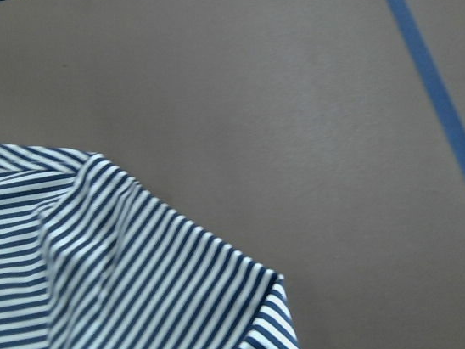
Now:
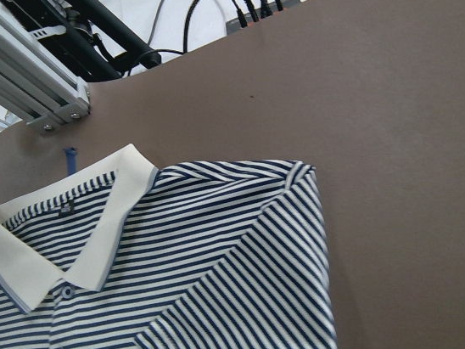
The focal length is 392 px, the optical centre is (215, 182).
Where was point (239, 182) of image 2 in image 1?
[23, 175]
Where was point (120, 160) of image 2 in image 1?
out of view
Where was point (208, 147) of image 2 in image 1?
[0, 124]
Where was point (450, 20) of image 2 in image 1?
[298, 1]
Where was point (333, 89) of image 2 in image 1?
[156, 68]
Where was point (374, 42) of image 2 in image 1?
[213, 16]
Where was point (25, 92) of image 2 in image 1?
out of view
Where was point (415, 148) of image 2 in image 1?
[230, 151]
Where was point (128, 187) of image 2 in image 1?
out of view
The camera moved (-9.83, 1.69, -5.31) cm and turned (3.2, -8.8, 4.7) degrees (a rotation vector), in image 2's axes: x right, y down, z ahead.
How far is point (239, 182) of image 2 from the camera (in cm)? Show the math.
In image 1: (23, 175)
Lens distortion: small
Corrected for the turn = (23, 175) rotated by (-3.2, 8.8, -4.7) degrees = (94, 209)
Shift in x = 94 - 239 = -145 px
Pixels from centre = 94 - 215 = -121 px
Depth = (focal length · move right - pixels from centre · move ahead) / shift = (392 · (-9.83) - (-121) · (-5.31)) / (-145) = (-3853.36 - 642.51) / (-145) = -4495.87 / (-145) = 31.0 cm
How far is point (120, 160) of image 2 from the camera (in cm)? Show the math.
In image 1: out of view, so can't triangulate
Depth by eye ≈ 35.3 cm
